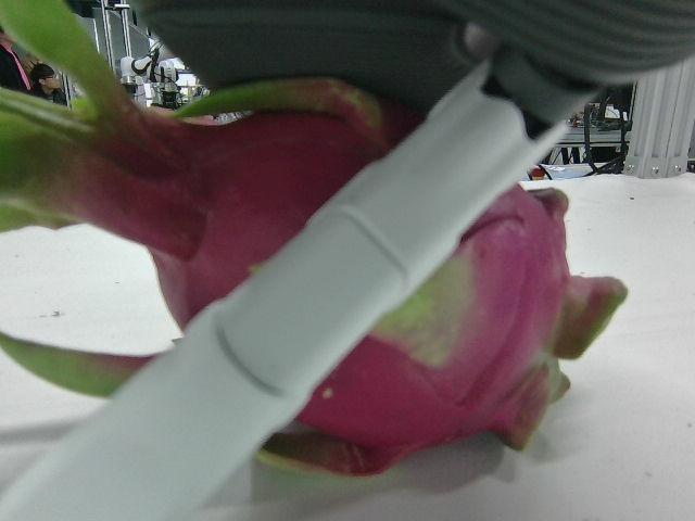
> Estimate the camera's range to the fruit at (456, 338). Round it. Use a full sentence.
From where the picture was taken, the fruit at (456, 338) is about 4 inches away.
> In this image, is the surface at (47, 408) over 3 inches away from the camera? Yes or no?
Yes
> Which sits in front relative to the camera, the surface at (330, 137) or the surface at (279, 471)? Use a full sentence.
Between the surface at (330, 137) and the surface at (279, 471), the one that comes first in depth is the surface at (330, 137).
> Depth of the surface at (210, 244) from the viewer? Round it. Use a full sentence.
The picture puts the surface at (210, 244) at a depth of 4 inches.
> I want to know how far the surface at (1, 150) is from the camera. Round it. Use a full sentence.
Judging by eye, the surface at (1, 150) is 3 inches from the camera.
